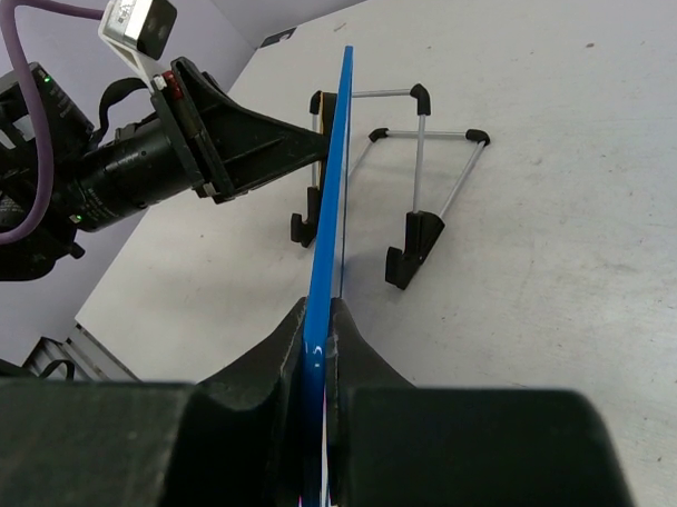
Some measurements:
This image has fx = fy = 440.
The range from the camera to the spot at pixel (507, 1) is 20 inches.
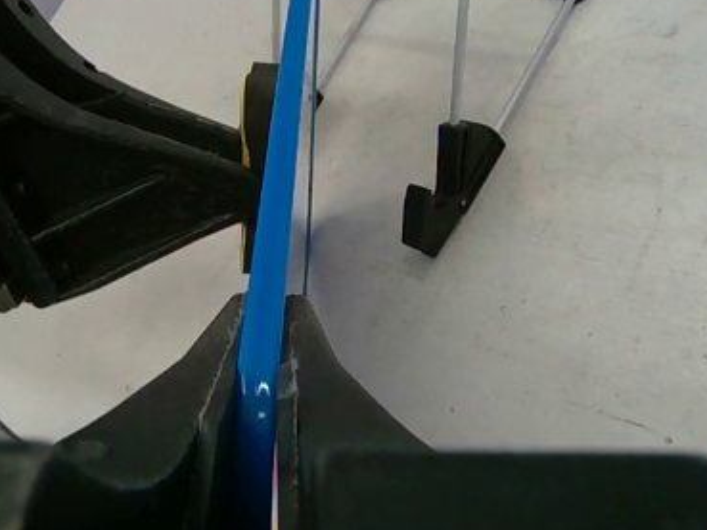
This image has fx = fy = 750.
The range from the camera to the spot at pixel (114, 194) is 10 inches.
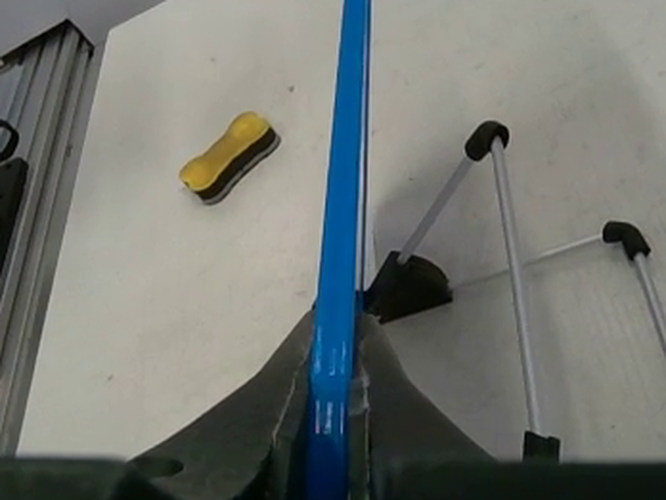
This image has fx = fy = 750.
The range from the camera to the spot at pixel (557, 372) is 13 inches.
